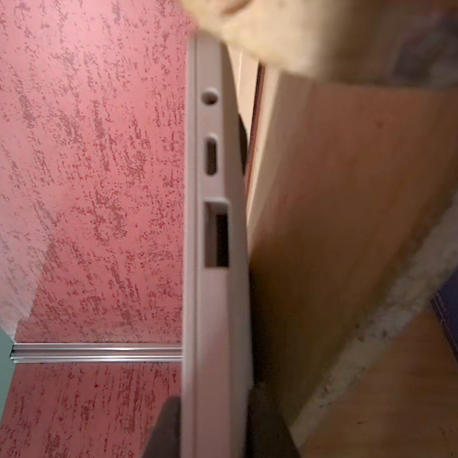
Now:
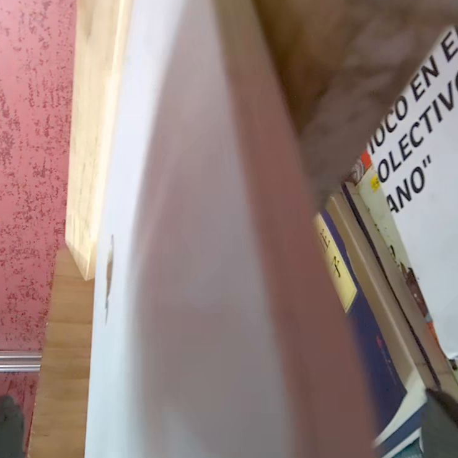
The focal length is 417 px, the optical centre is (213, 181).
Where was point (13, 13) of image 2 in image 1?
[141, 49]
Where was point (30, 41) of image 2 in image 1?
[155, 71]
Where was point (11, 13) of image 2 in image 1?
[139, 50]
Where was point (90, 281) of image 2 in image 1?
hidden
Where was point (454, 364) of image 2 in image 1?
out of view
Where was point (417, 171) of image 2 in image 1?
out of view
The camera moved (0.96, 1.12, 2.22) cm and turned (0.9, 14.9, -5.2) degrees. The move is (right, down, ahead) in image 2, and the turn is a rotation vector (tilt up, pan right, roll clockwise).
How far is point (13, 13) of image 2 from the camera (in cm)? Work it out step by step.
Match in image 1: (141, 49)
Lens distortion: small, but non-square pixels can throw off triangulation
Estimated depth ~ 38.7 cm
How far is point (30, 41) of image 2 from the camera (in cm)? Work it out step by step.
Match in image 1: (155, 71)
Lens distortion: small, but non-square pixels can throw off triangulation
Estimated depth ~ 40.9 cm
